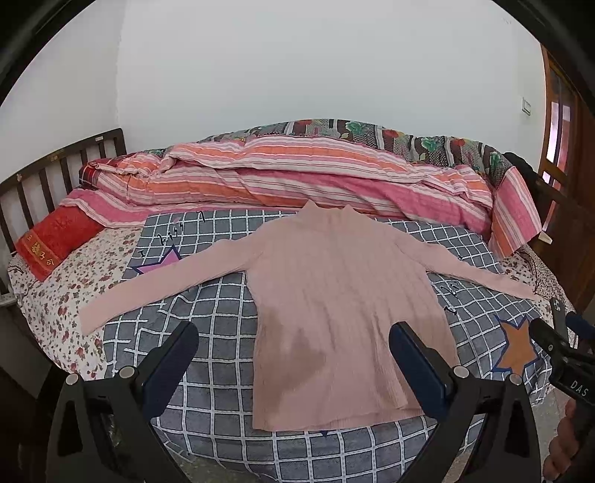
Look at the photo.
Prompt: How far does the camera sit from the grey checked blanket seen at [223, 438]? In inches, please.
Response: Close to 8.6 inches.

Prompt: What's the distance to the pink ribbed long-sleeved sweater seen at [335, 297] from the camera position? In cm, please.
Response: The pink ribbed long-sleeved sweater seen at [335, 297] sits about 37.6 centimetres away.

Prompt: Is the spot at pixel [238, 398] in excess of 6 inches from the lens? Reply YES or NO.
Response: YES

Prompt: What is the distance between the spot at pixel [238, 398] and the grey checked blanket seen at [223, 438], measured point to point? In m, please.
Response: They're about 0.066 metres apart.

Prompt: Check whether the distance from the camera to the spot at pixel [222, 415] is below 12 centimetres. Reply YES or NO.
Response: NO

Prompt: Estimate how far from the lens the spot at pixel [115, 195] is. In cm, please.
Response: Estimated at 61.6 centimetres.

